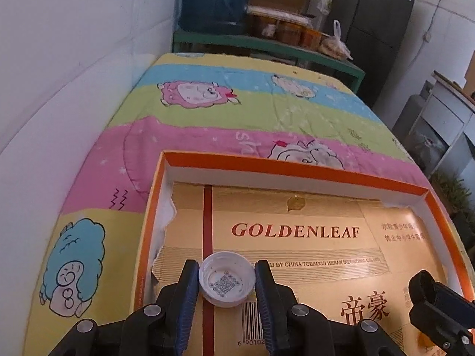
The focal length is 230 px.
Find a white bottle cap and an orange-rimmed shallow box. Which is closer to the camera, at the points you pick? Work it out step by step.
White bottle cap: pixel (227, 277), depth: about 12.8 cm
Orange-rimmed shallow box: pixel (340, 237), depth: about 17.3 cm
Compare the depths: 12.8 < 17.3
Closer: white bottle cap
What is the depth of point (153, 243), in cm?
13.6
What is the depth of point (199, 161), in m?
0.169
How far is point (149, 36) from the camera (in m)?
0.361
